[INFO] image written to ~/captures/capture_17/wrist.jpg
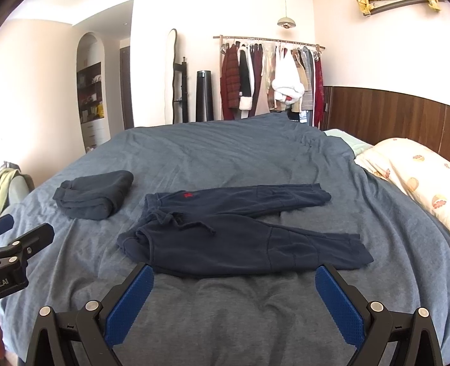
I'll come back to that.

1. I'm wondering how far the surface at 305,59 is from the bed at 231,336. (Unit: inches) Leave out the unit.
73.4
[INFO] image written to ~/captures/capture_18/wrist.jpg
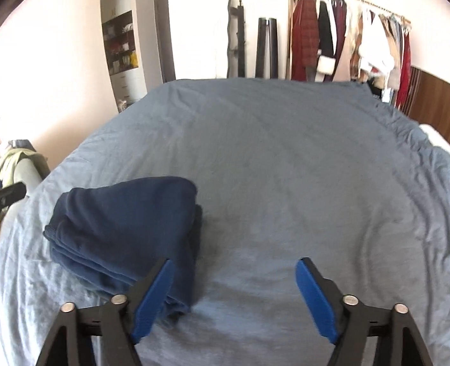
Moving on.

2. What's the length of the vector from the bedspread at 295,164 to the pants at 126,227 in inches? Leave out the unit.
14.6
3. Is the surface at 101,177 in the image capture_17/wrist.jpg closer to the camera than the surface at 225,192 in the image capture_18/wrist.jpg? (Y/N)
N
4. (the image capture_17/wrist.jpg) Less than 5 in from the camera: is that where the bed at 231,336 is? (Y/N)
N
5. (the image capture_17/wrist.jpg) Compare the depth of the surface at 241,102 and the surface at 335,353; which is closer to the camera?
surface at 335,353
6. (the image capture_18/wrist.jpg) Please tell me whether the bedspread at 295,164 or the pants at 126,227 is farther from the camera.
bedspread
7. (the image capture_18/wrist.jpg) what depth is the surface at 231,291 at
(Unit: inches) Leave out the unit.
9.1
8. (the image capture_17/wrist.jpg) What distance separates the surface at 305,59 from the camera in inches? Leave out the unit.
54.0
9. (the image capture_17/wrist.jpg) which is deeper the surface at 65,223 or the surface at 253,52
surface at 253,52
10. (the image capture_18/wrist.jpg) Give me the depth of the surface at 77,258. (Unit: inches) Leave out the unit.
8.3
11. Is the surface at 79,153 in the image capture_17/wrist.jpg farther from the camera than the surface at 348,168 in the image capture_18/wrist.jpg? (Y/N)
Y
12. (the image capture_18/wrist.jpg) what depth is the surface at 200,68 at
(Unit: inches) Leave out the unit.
60.5
